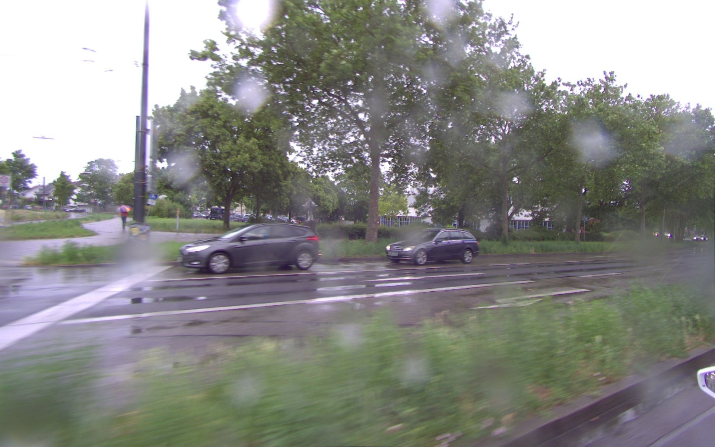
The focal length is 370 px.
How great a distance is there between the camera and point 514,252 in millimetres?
22727

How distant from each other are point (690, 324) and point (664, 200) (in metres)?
57.9

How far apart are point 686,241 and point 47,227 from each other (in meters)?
80.9

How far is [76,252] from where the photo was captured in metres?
11.4

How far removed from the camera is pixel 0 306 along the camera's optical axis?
65.8 ft

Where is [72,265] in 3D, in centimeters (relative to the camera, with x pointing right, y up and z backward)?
(-867, -114, -1105)

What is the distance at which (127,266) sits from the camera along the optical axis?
1178 centimetres

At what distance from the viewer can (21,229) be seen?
60.3 feet

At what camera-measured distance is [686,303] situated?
532 cm

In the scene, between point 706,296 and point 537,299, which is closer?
point 537,299

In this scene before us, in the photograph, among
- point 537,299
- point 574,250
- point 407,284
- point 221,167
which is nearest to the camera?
point 537,299

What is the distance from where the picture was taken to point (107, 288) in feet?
23.6

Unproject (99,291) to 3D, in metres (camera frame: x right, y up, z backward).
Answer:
(-4.95, -1.19, -6.97)

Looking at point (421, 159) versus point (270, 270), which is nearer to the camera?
point (270, 270)

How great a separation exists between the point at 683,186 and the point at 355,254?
5068 cm

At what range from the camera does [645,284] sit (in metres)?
6.25

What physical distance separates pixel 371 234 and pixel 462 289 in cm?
1102

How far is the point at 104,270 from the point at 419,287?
1014 cm

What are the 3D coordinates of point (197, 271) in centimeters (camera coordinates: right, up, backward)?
(-442, -119, -994)

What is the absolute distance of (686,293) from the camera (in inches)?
217

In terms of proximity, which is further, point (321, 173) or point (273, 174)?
point (273, 174)

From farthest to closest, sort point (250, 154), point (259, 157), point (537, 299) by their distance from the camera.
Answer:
1. point (250, 154)
2. point (259, 157)
3. point (537, 299)

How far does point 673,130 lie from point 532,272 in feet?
133
